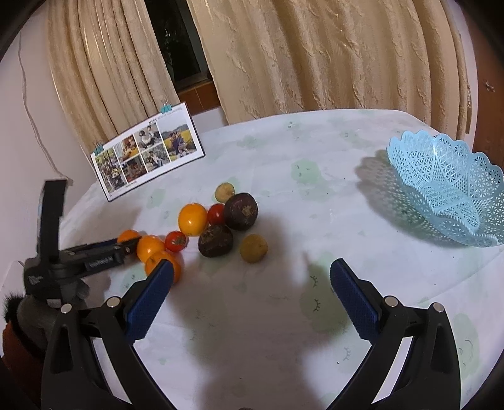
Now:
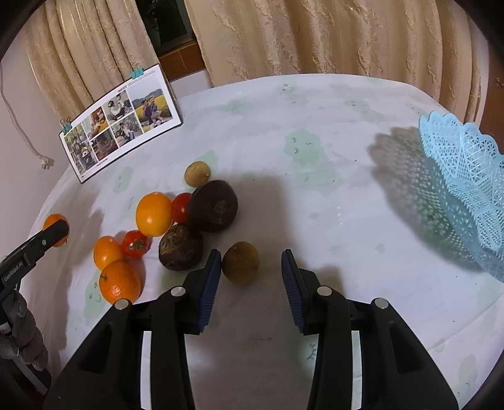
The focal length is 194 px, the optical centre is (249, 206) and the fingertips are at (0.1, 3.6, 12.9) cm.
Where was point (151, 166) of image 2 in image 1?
[182, 187]
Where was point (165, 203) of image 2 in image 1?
[202, 210]
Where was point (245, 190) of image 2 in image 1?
[262, 202]
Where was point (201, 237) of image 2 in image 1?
[231, 234]
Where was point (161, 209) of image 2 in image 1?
[199, 215]
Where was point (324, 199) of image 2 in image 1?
[321, 205]
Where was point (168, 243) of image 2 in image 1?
[208, 235]
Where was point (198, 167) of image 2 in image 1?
[226, 186]
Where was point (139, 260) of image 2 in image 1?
[177, 253]
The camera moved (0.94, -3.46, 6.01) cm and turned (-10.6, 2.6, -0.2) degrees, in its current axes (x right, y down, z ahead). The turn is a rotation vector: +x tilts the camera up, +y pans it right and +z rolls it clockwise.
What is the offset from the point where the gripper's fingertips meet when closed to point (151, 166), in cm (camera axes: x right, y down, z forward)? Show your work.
Same point in image 1: (182, 187)
Lens distortion: too large to triangulate
Depth ≈ 26.5 cm
Right of the camera ≈ -15.0 cm
Down from the camera ≈ -6.2 cm
From the fingertips = (right, down, depth) − fingertips = (-15.0, -6.2, 26.5) − (0.1, 3.6, 12.9) = (-15.1, -9.8, 13.6) cm
Would closing now pinch that exact spot? no
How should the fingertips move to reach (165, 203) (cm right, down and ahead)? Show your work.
Same point in image 1: (202, 210)
Lens distortion: small
Corrected for the turn = (202, 210) rotated by (10.6, -2.6, 0.2) degrees = (192, 173)
Parallax in y = 173 − 203 = -30 px
Pixels from centre = 173 − 206 = -33 px
Depth = (focal length × move down − pixels from centre × move ahead) ÷ parallax = (194 × (-3.46) − (-33) × 6.01) ÷ (-30) = (-671.24 − (-198.33)) ÷ (-30) = -472.91 ÷ (-30) = 15.8 cm
Right of the camera ≈ -7.3 cm
Down from the camera ≈ -0.3 cm
From the fingertips = (right, down, depth) − fingertips = (-7.3, -0.3, 15.8) − (0.1, 3.6, 12.9) = (-7.4, -3.9, 2.9) cm
Would closing now pinch that exact spot? no
